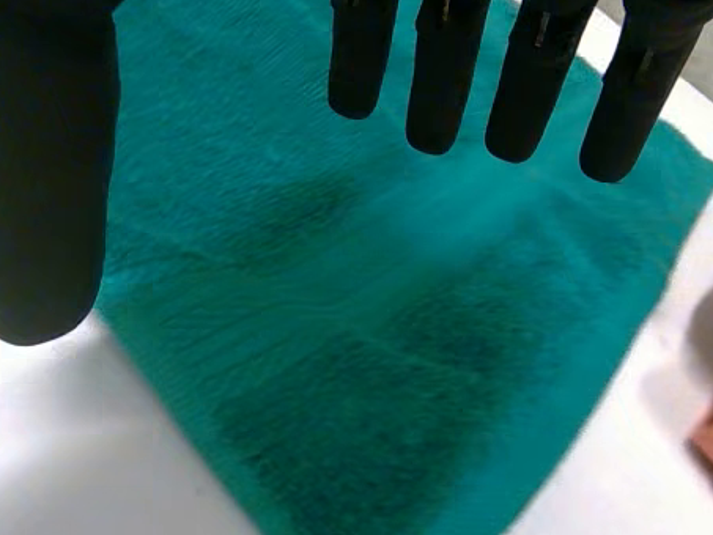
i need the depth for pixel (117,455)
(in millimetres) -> approximately 126 mm
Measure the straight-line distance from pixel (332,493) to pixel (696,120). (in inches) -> approximately 18.3 in
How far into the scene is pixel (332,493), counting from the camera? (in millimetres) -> approximately 140 mm
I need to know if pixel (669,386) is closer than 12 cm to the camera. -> nope
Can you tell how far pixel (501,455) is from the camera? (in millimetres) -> approximately 169 mm
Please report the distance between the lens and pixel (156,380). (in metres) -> approximately 0.139 m
